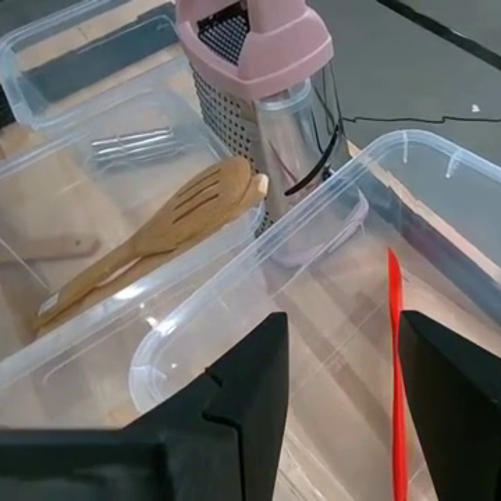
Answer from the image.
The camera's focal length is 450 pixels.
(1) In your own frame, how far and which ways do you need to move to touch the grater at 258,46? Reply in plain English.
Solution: 41 mm to the left, 76 mm up and 202 mm forward.
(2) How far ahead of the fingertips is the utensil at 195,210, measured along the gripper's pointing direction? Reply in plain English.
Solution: I'd say 204 mm.
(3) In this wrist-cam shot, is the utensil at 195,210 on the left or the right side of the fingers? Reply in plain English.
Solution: Left!
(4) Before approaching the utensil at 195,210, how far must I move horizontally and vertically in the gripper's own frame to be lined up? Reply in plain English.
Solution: Shift 89 mm to the left and 27 mm down.
